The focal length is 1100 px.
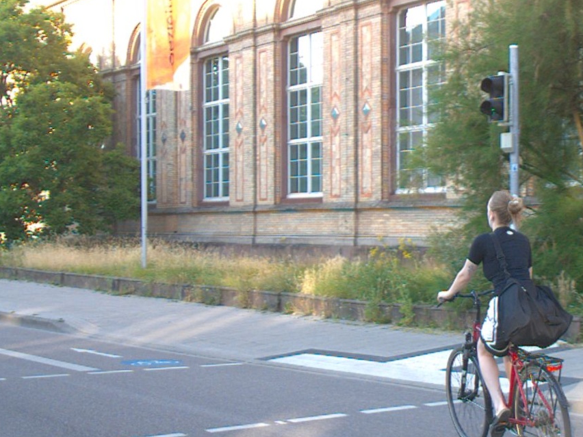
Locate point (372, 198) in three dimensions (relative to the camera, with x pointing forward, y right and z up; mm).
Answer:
(26503, 1946, 456)

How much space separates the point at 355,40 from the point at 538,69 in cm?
1311

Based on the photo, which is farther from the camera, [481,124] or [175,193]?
[175,193]

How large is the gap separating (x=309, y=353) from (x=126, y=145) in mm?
26073

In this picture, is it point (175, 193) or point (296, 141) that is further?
point (175, 193)

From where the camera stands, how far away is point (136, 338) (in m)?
16.7

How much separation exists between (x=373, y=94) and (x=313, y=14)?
159 inches

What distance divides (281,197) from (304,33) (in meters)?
4.25

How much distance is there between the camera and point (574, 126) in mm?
16125

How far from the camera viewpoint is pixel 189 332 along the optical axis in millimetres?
16938

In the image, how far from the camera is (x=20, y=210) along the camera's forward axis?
106 feet

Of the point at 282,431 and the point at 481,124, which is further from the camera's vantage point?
the point at 481,124

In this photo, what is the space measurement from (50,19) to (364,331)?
942 inches

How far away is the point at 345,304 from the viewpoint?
672 inches

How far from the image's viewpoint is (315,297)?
17.8m

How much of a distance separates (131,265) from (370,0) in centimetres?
819

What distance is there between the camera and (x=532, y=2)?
44.9ft

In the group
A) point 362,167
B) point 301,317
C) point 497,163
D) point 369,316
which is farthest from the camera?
point 362,167

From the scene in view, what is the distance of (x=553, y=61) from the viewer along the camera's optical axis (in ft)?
48.4

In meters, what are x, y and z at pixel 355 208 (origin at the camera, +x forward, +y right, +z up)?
(26.80, 1.55, 0.24)

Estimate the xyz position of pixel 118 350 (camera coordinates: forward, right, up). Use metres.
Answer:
(15.07, -2.30, -1.69)

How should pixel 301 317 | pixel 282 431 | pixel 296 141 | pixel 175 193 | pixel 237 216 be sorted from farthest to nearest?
pixel 175 193, pixel 237 216, pixel 296 141, pixel 301 317, pixel 282 431

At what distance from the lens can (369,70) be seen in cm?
2660
